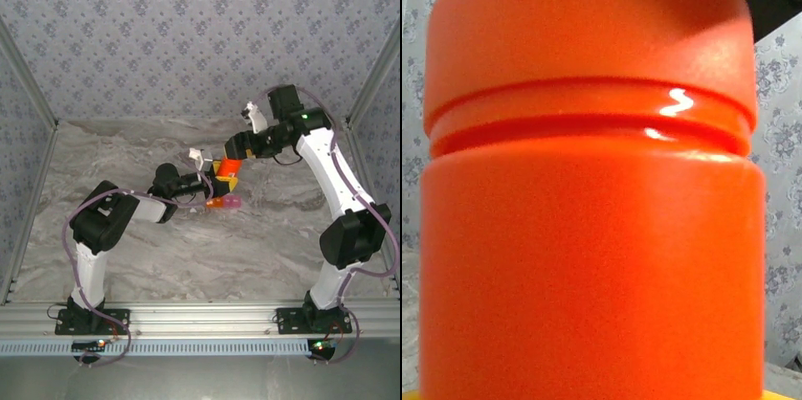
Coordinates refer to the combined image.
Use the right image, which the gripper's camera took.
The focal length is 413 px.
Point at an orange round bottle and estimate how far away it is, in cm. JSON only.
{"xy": [591, 310], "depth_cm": 4.6}
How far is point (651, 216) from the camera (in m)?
0.046
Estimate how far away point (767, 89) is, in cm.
54.3
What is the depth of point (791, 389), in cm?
51.5
